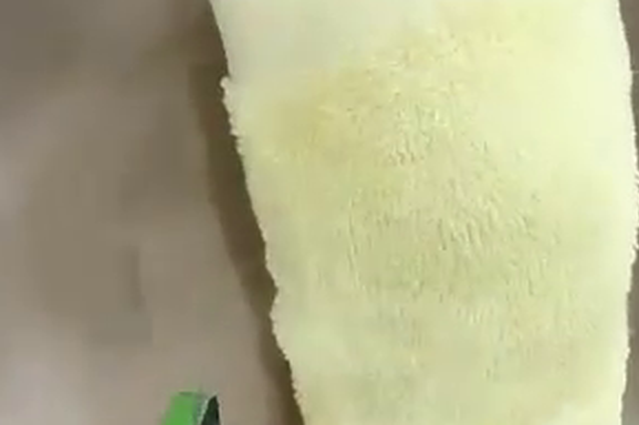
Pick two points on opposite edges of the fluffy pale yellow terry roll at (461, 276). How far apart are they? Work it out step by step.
Actual span ≈ 7.5 cm
Edges: (275, 307), (633, 249)
Span in pixels = √((633 - 275)² + (307 - 249)²) = 363 px
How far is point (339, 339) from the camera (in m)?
0.157
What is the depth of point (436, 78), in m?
0.127
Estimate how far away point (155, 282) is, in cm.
17.0
